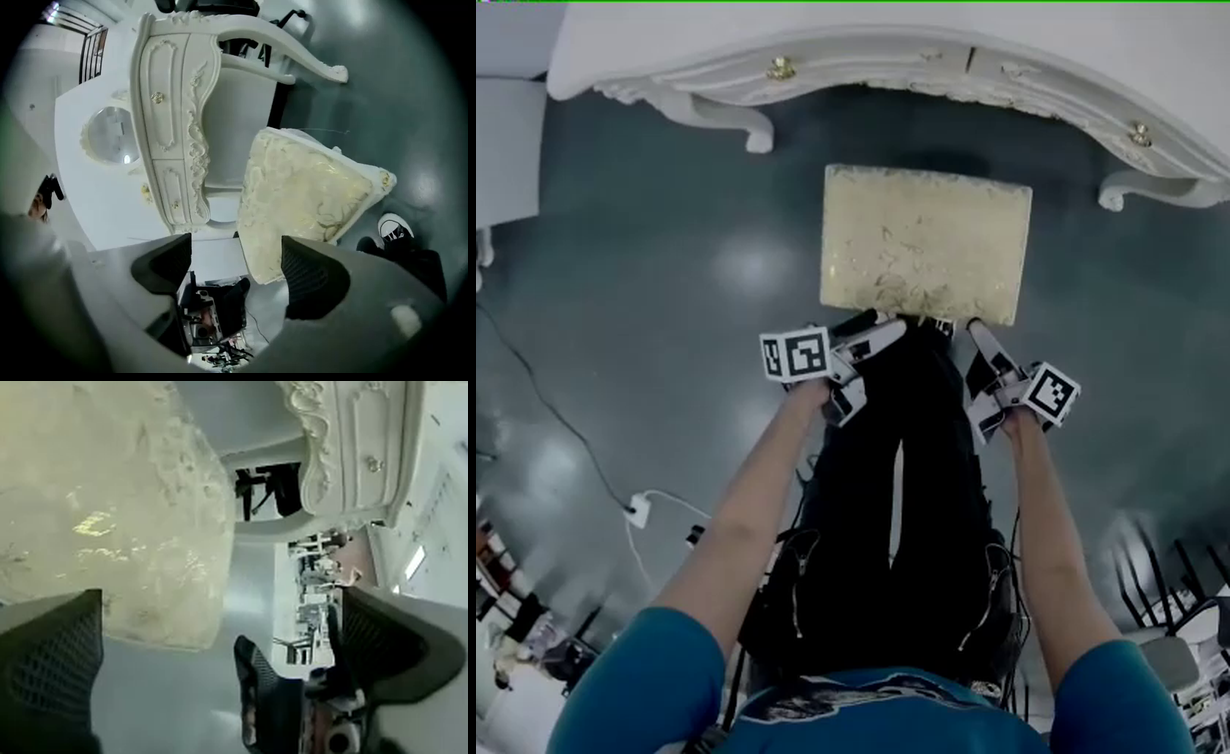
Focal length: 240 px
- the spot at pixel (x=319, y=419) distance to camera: 328 millimeters.
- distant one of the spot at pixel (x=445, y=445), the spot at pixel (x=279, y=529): The spot at pixel (x=445, y=445).
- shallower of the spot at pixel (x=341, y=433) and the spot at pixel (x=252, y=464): The spot at pixel (x=341, y=433).
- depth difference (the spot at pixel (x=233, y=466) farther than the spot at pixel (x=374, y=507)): 370 millimeters.
